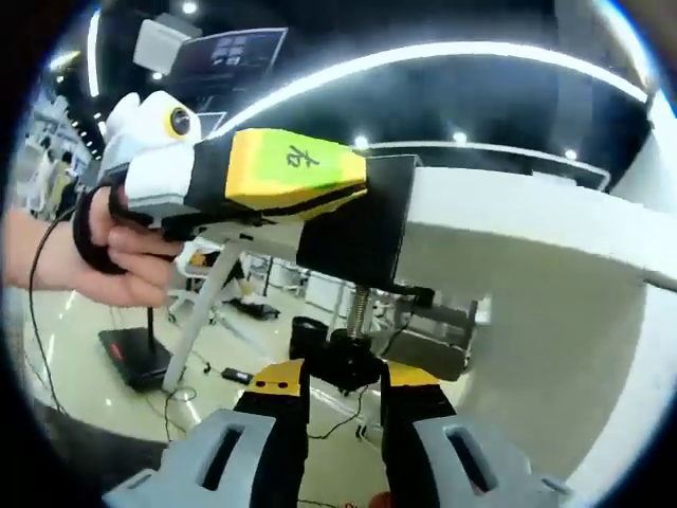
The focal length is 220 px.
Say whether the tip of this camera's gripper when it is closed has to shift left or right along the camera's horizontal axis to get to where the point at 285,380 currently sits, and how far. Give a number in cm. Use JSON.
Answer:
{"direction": "left", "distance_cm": 3.9}

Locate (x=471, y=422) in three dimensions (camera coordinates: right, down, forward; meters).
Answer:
(0.040, 0.054, 0.049)

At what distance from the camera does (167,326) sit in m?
1.045

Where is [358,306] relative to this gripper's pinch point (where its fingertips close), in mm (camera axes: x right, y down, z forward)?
(-7, -30, -20)

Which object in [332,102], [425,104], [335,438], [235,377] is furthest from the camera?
[332,102]

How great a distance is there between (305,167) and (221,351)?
1.413 meters

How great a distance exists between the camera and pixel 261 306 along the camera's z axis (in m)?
2.100

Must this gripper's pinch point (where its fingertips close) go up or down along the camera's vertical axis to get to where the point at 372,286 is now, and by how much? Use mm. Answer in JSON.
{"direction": "up", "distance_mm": 44}

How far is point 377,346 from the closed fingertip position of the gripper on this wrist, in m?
0.811

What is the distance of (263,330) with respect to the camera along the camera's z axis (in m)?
1.694

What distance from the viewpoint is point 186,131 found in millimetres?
102

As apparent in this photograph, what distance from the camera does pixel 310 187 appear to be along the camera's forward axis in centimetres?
7.3

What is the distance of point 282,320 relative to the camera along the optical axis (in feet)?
7.046

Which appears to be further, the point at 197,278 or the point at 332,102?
the point at 332,102

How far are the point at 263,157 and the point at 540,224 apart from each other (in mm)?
95

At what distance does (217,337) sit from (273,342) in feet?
1.429

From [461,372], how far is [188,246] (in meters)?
1.675

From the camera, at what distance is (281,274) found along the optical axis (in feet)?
12.084

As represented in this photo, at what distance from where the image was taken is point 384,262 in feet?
0.259

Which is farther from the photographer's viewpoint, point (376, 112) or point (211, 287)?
point (376, 112)

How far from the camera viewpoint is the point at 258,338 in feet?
4.969

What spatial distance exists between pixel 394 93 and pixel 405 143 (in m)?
0.917

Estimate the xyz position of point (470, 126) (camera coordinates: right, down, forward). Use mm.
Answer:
(1645, -1745, 2342)

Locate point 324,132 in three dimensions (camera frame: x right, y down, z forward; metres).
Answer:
(-0.437, -2.156, 3.514)

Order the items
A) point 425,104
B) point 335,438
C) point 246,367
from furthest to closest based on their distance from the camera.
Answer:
point 425,104 → point 246,367 → point 335,438

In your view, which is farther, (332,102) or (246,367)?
(332,102)

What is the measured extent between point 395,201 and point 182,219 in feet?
0.337
